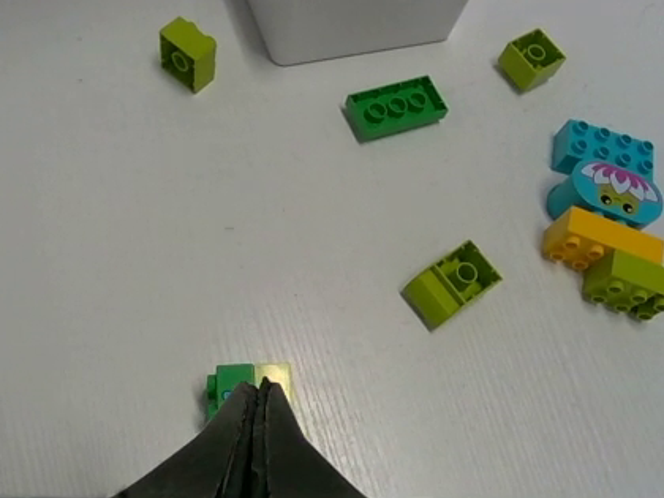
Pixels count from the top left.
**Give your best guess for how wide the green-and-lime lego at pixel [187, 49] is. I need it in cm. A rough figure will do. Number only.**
4

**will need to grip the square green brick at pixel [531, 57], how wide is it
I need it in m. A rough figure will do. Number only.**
0.04

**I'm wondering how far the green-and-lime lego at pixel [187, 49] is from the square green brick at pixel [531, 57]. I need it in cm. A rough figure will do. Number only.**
24

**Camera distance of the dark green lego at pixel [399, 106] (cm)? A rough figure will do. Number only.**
42

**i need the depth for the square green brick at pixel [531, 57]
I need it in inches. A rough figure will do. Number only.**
17

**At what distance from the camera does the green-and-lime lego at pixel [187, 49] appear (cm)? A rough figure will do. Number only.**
38

